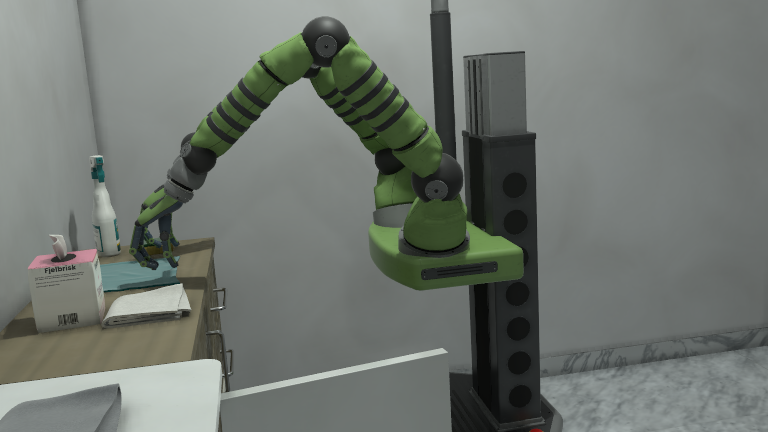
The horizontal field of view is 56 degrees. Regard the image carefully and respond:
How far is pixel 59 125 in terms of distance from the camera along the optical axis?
6.338 ft

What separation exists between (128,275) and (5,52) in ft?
1.829

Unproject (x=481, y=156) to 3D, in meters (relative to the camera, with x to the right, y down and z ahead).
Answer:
(0.253, -0.154, 1.853)

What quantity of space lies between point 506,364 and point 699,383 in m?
1.215

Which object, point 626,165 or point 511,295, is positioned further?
point 626,165

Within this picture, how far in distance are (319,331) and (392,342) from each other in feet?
0.926

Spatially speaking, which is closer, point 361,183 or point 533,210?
point 533,210

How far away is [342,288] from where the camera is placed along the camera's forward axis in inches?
103.41

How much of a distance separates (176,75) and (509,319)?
136.0 cm

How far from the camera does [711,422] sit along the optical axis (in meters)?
2.416

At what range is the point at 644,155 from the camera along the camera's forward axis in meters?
2.759

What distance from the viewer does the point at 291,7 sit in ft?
7.918

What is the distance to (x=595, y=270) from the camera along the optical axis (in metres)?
2.809

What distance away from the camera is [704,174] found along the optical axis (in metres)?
2.823

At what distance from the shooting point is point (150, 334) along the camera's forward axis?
1288mm

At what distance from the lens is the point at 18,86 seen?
1614mm

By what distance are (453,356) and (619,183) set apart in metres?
0.926

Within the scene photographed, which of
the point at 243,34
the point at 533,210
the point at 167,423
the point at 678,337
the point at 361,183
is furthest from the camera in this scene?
the point at 678,337

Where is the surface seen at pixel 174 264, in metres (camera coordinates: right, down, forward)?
(-0.468, 0.108, 1.598)

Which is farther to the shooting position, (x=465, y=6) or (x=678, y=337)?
(x=678, y=337)

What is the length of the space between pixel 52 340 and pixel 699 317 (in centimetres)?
251.9

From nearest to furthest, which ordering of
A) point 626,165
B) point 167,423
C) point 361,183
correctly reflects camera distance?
1. point 167,423
2. point 361,183
3. point 626,165

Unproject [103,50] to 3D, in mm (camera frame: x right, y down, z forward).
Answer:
(-913, -539, 2327)
